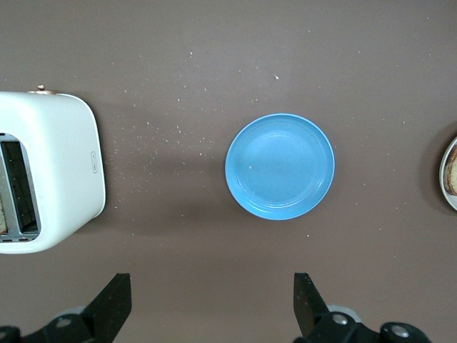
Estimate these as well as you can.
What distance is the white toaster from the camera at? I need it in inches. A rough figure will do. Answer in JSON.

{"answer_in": 15}

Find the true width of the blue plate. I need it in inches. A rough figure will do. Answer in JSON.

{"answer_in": 8}

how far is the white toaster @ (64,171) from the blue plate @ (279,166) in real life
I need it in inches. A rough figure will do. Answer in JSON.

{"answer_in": 14}

